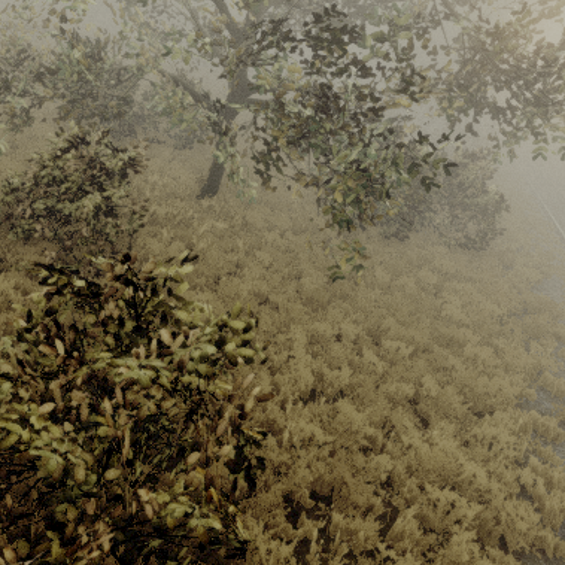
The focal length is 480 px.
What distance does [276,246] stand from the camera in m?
13.3

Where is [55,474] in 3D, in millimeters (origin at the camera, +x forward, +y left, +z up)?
(3244, 1518, -1252)

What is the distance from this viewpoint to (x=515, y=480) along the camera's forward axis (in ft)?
27.6

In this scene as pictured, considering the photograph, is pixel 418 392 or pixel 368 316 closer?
pixel 418 392

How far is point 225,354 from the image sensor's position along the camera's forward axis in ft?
13.9

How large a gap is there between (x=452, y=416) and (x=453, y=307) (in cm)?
410

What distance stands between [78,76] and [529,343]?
12672 millimetres

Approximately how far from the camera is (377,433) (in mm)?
7952

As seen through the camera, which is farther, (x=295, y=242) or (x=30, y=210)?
(x=295, y=242)

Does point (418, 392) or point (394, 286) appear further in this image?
point (394, 286)

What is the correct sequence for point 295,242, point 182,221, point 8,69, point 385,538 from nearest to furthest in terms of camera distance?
point 385,538, point 8,69, point 182,221, point 295,242

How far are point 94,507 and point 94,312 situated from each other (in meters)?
1.56

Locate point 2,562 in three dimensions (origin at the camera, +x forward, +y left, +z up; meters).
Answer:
(3.37, 1.92, -1.88)

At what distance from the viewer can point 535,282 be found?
59.5 ft

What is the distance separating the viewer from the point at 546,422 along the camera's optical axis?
9.84 meters

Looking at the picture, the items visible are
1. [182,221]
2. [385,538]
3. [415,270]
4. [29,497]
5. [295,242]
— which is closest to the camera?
[29,497]

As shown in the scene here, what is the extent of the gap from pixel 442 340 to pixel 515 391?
5.96 ft

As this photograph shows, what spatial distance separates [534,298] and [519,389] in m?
6.68

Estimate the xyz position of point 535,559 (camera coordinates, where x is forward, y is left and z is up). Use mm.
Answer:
(7334, -3204, -3478)

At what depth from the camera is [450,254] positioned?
1682 cm

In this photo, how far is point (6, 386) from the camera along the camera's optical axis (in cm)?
352

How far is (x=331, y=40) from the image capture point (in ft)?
26.0

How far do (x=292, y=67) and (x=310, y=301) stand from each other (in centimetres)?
549
